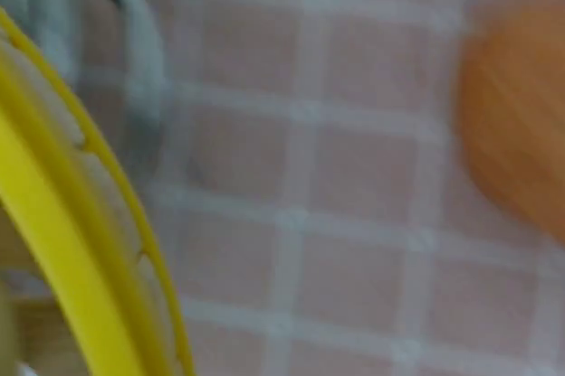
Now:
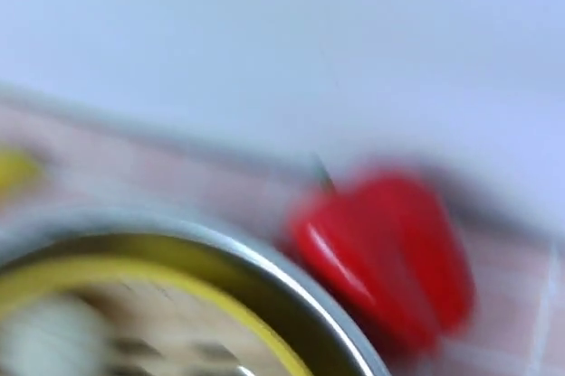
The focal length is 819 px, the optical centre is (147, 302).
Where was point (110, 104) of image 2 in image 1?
out of view
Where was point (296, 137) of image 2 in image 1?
out of view
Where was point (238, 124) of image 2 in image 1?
out of view
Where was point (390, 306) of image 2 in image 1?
out of view
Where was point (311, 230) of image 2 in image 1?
out of view
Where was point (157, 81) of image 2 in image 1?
out of view
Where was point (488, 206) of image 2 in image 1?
out of view
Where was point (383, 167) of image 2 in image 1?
out of view
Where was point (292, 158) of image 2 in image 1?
out of view
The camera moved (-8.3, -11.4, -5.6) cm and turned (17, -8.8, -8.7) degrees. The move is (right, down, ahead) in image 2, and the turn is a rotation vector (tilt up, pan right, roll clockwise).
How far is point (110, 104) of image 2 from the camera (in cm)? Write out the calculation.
Same point in image 1: out of view, so can't triangulate
Depth ~ 46.0 cm
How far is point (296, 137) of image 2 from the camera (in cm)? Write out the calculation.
Same point in image 1: out of view, so can't triangulate
Depth ~ 40.8 cm
